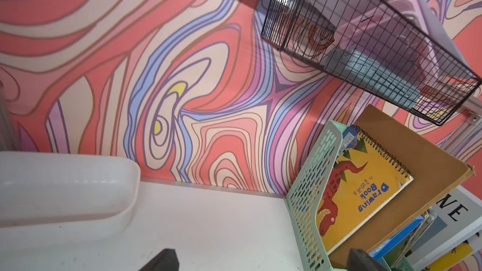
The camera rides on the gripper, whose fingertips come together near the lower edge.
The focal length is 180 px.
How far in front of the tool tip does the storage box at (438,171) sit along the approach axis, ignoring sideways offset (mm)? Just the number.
188
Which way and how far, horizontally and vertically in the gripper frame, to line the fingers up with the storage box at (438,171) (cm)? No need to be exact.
28 to the right, then 6 down
